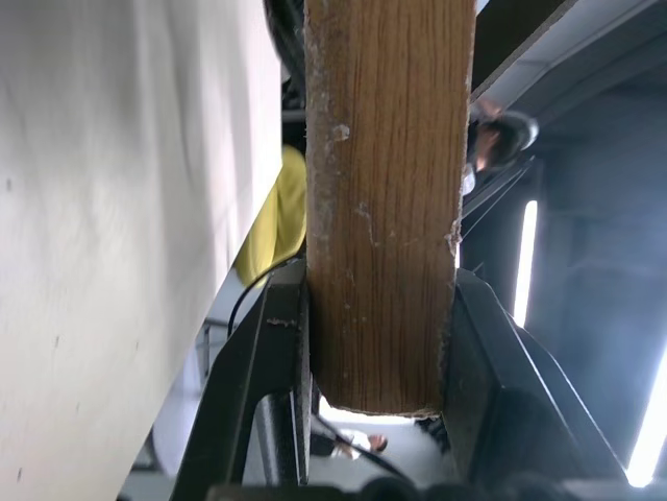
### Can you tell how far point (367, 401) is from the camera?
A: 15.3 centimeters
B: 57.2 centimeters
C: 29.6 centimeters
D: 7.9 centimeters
D

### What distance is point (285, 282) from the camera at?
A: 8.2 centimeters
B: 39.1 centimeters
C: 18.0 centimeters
A

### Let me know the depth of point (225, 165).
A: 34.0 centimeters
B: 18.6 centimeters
A

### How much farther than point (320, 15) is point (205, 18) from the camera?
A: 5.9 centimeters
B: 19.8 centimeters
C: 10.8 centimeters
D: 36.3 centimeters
B

